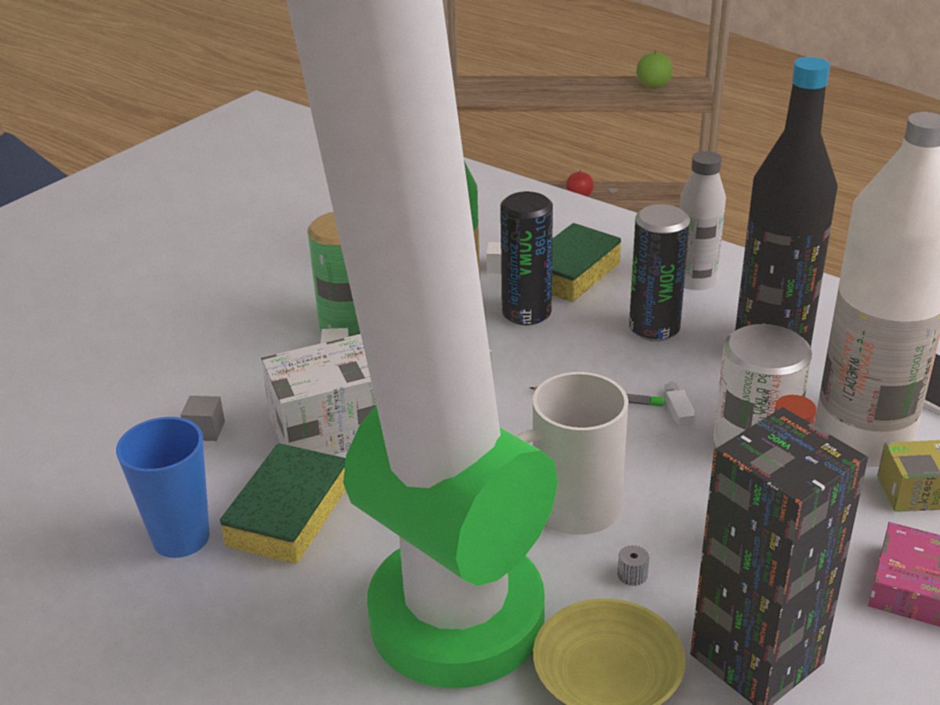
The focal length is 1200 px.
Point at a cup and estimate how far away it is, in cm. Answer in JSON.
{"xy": [168, 488], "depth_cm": 94.2}
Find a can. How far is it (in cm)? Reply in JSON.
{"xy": [526, 257], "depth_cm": 120.8}
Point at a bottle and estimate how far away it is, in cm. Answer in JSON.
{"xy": [790, 215], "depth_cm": 108.7}
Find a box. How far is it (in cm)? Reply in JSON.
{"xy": [774, 554], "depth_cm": 77.4}
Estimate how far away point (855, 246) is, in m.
0.971
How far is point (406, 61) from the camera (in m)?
0.601
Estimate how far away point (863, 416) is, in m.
1.036
